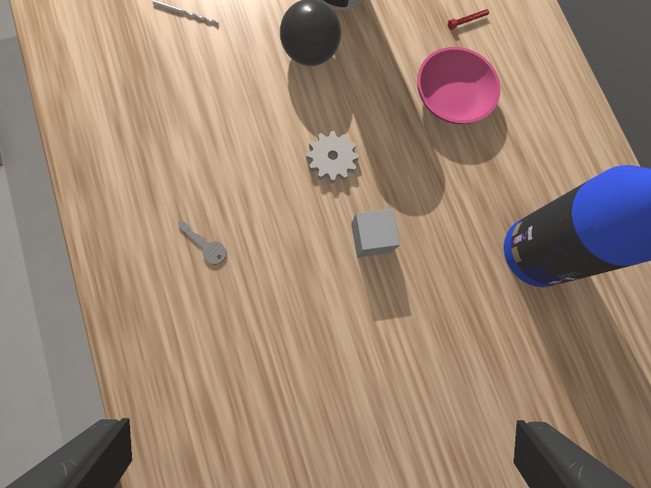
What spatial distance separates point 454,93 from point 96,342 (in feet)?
1.29

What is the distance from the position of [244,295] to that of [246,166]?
11.8 cm

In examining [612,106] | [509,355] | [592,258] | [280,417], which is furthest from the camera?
[612,106]

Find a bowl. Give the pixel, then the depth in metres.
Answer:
(458,85), 0.460 metres

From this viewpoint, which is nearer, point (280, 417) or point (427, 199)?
point (280, 417)

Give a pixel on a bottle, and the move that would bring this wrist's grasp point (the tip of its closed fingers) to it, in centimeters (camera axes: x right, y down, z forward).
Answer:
[585, 230], offset (17.5, -6.0, 19.2)

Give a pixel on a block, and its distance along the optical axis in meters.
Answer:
(374, 232), 0.390 meters

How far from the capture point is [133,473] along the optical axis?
1.190 feet

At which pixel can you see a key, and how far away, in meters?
[208,248], 0.405 meters

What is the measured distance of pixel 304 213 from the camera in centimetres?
42.2

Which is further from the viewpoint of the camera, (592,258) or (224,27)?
(224,27)

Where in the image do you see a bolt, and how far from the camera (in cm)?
(467, 19), 47.5 cm

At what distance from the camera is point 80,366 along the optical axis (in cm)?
116.3

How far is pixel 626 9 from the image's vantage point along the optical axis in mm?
818

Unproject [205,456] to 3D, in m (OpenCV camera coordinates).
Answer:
(-0.095, 0.168, 0.370)

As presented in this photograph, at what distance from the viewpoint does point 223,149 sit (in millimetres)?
430

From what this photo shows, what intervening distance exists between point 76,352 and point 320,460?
1011 millimetres

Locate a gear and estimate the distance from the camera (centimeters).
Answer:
(329, 164), 42.5 centimeters

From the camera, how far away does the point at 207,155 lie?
1.401 feet

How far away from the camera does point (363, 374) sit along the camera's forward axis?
39.4cm

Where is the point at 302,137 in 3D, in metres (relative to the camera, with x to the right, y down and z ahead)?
(-0.022, -0.100, 0.439)

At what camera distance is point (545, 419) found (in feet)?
1.30

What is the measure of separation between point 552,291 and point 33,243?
49.41 inches
